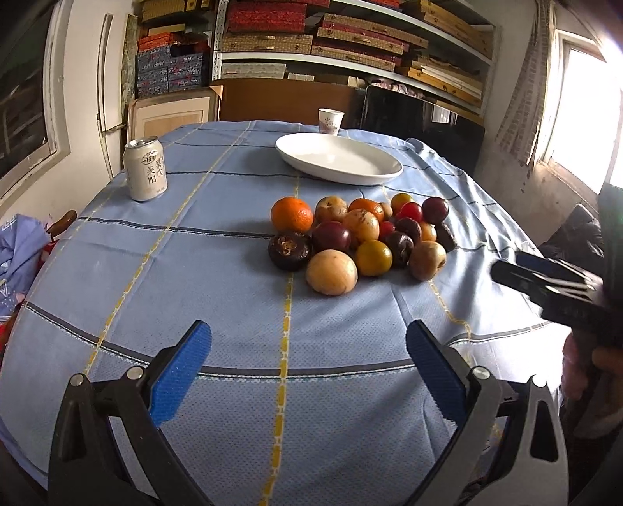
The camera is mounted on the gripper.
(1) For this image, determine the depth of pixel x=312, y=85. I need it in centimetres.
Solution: Maybe 115.5 cm.
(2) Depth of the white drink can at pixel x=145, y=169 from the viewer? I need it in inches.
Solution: Maybe 10.3 in.
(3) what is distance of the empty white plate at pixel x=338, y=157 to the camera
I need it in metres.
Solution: Around 0.494 m.
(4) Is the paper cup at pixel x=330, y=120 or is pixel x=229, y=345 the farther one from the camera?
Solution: The paper cup at pixel x=330, y=120.
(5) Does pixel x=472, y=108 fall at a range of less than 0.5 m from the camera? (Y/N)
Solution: N
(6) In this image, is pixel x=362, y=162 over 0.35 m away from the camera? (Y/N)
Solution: Y
